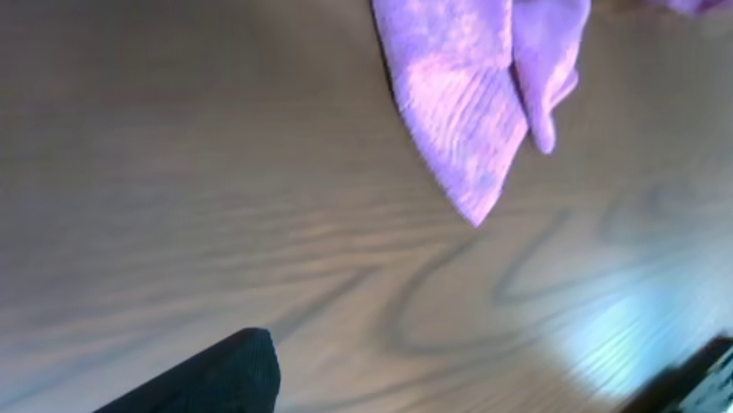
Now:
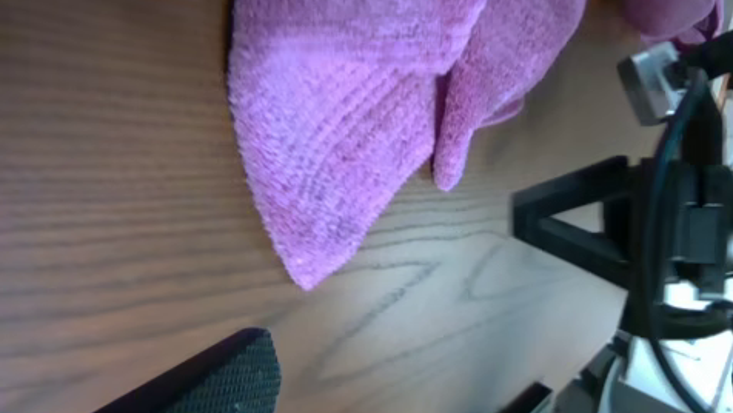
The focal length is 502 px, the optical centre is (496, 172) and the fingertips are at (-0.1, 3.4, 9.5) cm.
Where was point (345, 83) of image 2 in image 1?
[456, 91]
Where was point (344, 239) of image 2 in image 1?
[488, 187]
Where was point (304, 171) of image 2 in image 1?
[449, 144]
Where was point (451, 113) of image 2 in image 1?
[527, 92]
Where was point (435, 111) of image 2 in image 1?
[517, 96]
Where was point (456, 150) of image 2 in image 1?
[541, 117]
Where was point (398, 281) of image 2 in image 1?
[542, 223]
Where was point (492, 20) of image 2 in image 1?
[526, 26]
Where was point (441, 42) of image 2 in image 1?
[495, 43]
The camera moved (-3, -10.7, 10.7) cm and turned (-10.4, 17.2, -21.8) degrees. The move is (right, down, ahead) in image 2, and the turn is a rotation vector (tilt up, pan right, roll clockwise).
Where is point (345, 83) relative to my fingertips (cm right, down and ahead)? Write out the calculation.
In image 1: (456, 91)
Lens distortion: small
Without the rotation = (456, 91) rotated by (10.4, -17.2, 21.8) degrees = (350, -54)
Disparity in y = -54 - 83 = -137 px
Pixels from centre = -54 - 172 = -226 px
Depth = (focal length · move down - pixels from centre · move ahead) / disparity = (502 · (-10.7) - (-226) · 10.7) / (-137) = (-5371.4 - (-2418.2)) / (-137) = -2953.2 / (-137) = 21.6 cm
Right of the camera = (x - centre x) · depth / focal length = (345 - 496) · 21.6 / 502 = -6.5 cm
Down from the camera = (y - centre y) · depth / focal length = (83 - 172) · 21.6 / 502 = -3.8 cm
Offset = (right, down, depth) - fingertips = (-6.5, -3.8, 21.6) - (-0.1, 3.4, 9.5) = (-6.4, -7.2, 12.1) cm
Is that point where the fingertips would close? no
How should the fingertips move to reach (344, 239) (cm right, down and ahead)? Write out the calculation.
In image 1: (488, 187)
Lens distortion: small
Without the rotation = (488, 187) rotated by (10.4, -17.2, 21.8) degrees = (347, 61)
Disparity in y = 61 - 239 = -178 px
Pixels from centre = 61 - 172 = -111 px
Depth = (focal length · move down - pixels from centre · move ahead) / disparity = (502 · (-10.7) - (-111) · 10.7) / (-178) = (-5371.4 - (-1187.7)) / (-178) = -4183.7 / (-178) = 23.5 cm
Right of the camera = (x - centre x) · depth / focal length = (344 - 496) · 23.5 / 502 = -7.1 cm
Down from the camera = (y - centre y) · depth / focal length = (239 - 172) · 23.5 / 502 = 3.1 cm
Offset = (right, down, depth) - fingertips = (-7.1, 3.1, 23.5) - (-0.1, 3.4, 9.5) = (-7.0, -0.3, 14.0) cm
Is that point where the fingertips would close? no
